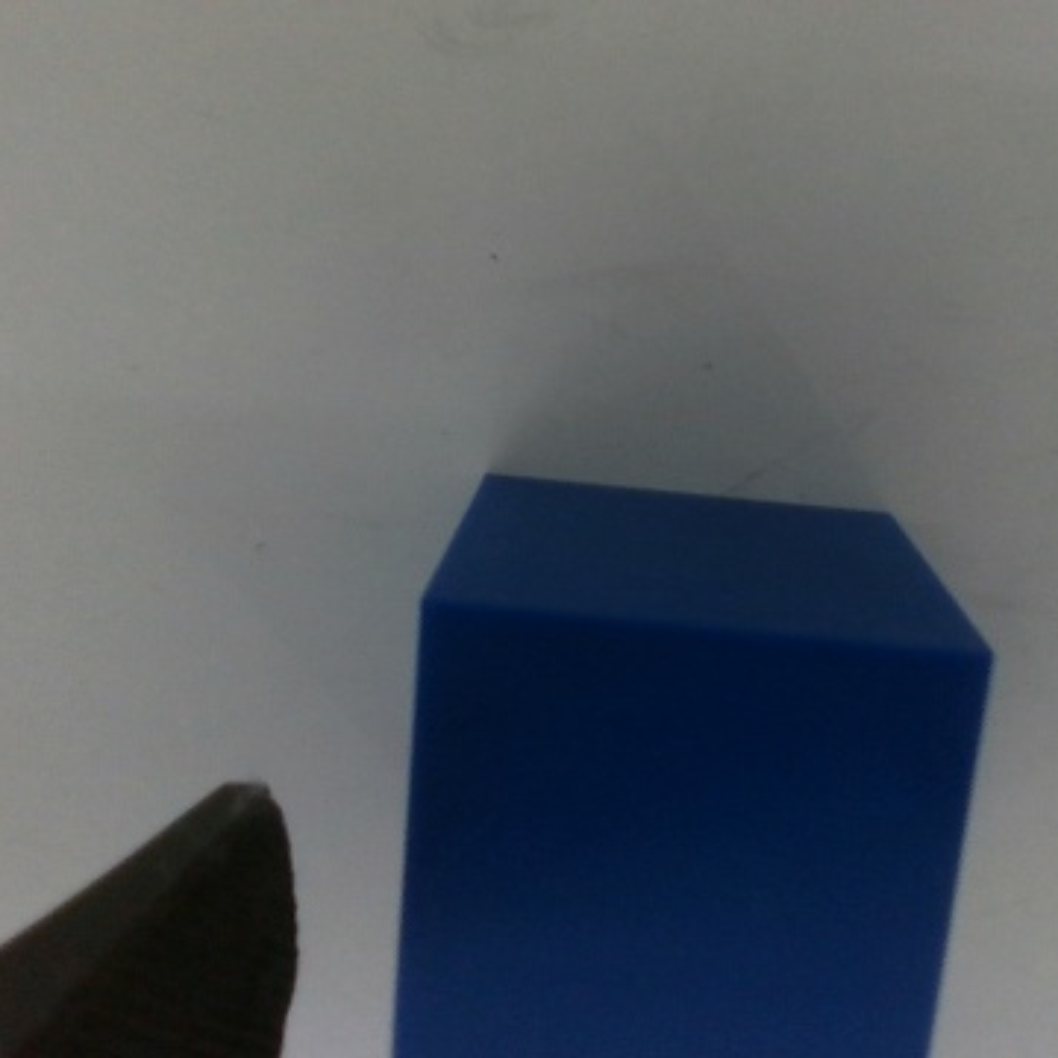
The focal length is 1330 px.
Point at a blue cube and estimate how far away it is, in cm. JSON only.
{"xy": [706, 659], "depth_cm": 11.4}
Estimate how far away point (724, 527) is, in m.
0.145
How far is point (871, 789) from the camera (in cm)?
11.8
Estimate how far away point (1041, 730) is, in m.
0.168
